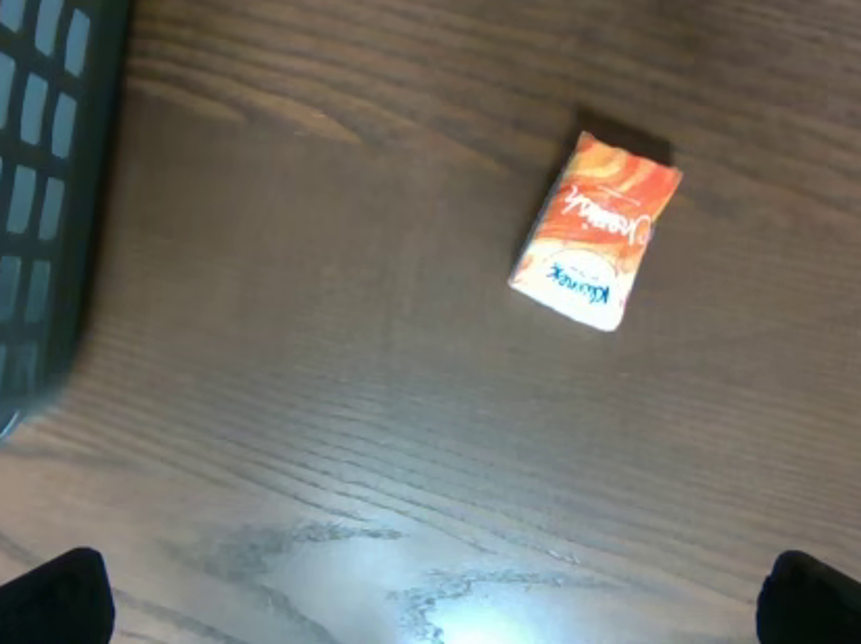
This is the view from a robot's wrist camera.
**If a grasp were aimed at the exact centre of this view, on which side of the gripper would the orange packet at pixel (595, 230) be, right or left?**
Right

**What sign is the orange packet at pixel (595, 230)'s horizontal offset from centre if leftward counts as positive, negative or positive?**
Negative

